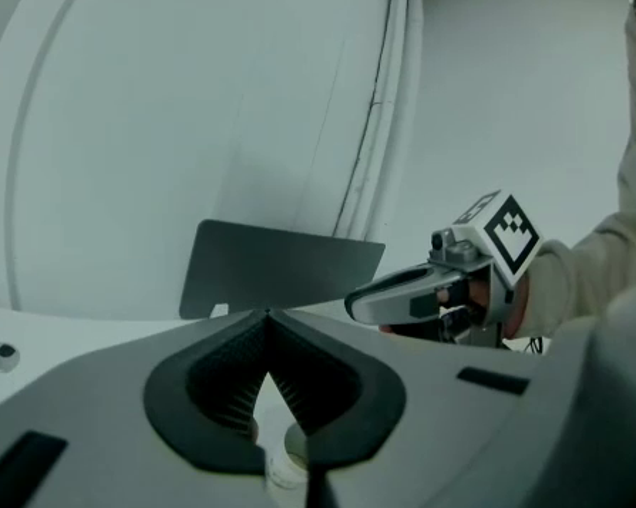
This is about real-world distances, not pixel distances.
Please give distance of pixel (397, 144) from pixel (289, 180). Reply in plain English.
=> Around 599mm, point to point.
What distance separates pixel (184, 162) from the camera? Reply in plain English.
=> Roughly 368mm.
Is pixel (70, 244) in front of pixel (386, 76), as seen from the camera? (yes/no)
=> yes
